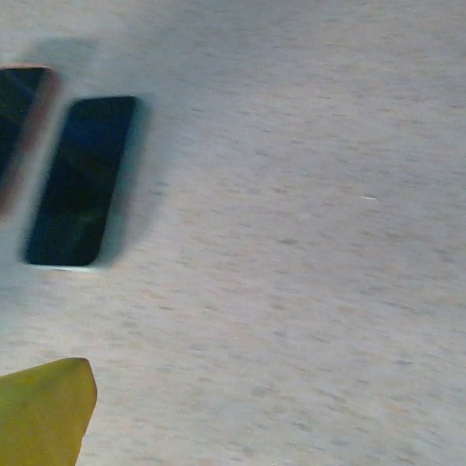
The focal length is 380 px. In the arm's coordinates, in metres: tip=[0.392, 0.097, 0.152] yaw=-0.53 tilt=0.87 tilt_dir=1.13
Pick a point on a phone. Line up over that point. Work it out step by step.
Phone: at (67, 232)
Going straight down, the gripper lands at: (309, 389)
Offset right in the image ≈ -0.173 m
Offset up in the image ≈ 0.109 m
Image right, in the arm's axes = (cos(yaw), sin(yaw)) = (cos(-0.53), sin(-0.53)) = (0.863, -0.506)
Image up, in the arm's axes = (-sin(yaw), cos(yaw)) = (0.506, 0.863)
Move = offset right × image right + offset up × image up = -0.173 × (0.863, -0.506) + 0.109 × (0.506, 0.863) = (-0.094, 0.182) m
Goal = tip + move = (0.392, 0.097) + (-0.094, 0.182) = (0.298, 0.279) m
Distance to move = √((-0.094)² + 0.182²) = 0.205 m
Already lined up (within 0.02 m)? 0.205 ≥ 0.02, so no
